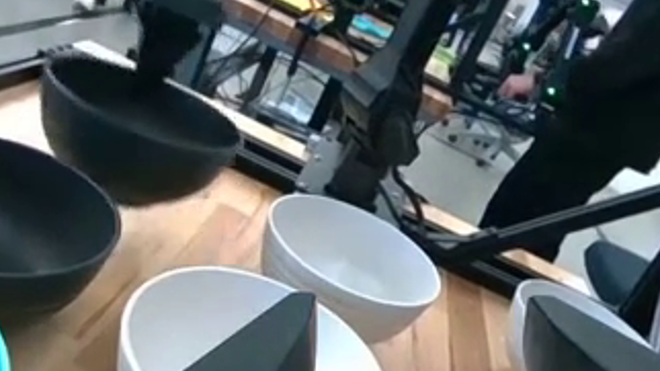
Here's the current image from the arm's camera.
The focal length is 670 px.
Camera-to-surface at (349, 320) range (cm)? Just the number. 47.5
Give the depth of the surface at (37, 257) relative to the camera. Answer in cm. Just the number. 44.2
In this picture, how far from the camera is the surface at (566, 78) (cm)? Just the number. 155.3
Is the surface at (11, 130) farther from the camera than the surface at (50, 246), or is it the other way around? surface at (11, 130)
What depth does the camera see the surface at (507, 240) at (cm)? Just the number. 75.2
